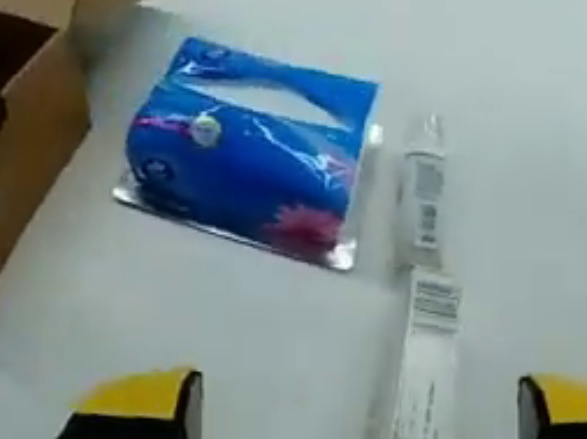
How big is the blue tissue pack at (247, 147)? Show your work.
Physical span ≈ 12.9 cm
Edges: (136, 118), (358, 176)
Span in the image = sqrt((358 - 136)^2 + (176 - 118)^2) = 229 px
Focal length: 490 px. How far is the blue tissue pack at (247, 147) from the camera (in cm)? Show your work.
Depth = focal length * physical span / span in the image = 490 * 12.9 / 229 = 27.6 cm
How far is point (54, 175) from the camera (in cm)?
28.3
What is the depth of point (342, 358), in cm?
25.6
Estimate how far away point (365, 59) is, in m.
0.415
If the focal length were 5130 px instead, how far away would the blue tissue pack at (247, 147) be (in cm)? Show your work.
Depth = focal length * physical span / span in the image = 5130 * 12.9 / 229 = 289.0 cm
